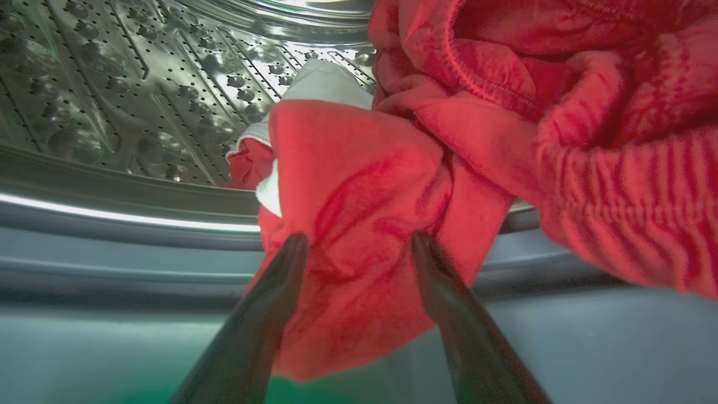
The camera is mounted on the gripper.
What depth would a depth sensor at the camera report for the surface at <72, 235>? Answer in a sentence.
In this image, the depth of the surface at <72, 235> is roughly 10.9cm.
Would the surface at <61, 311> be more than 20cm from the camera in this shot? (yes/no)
No.
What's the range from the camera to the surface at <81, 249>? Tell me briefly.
The scene depth at the surface at <81, 249> is 10.8cm.
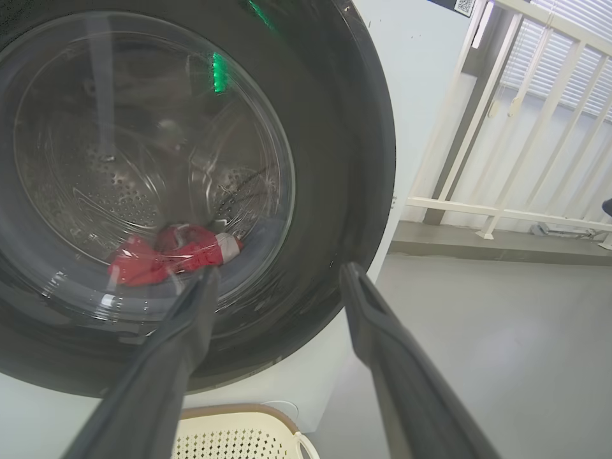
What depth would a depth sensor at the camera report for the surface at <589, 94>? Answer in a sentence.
In this image, the depth of the surface at <589, 94> is roughly 140.3cm.
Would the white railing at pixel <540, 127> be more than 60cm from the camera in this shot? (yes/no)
Yes.
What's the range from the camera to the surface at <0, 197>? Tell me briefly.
The scene depth at the surface at <0, 197> is 26.2cm.
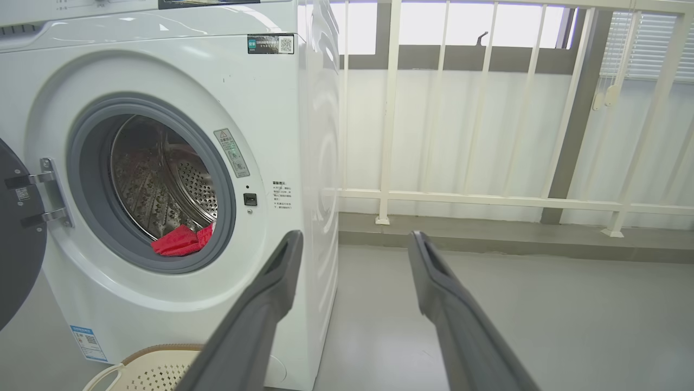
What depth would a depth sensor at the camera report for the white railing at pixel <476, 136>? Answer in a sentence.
In this image, the depth of the white railing at pixel <476, 136> is roughly 118.5cm.
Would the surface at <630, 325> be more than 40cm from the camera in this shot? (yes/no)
Yes.
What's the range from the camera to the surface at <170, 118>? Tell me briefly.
The scene depth at the surface at <170, 118> is 41.4cm.
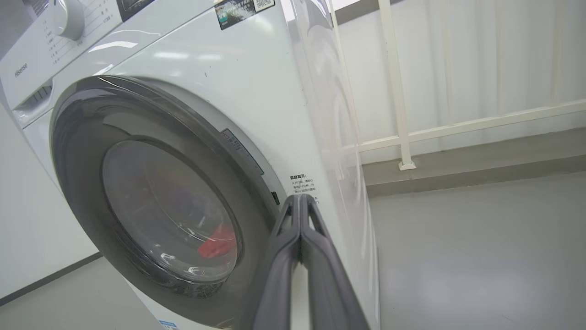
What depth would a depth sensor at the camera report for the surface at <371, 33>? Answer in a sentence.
In this image, the depth of the surface at <371, 33> is roughly 93.8cm.
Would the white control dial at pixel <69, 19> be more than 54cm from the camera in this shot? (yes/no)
No.
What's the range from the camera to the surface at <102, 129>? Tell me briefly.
The scene depth at the surface at <102, 129> is 31.4cm.
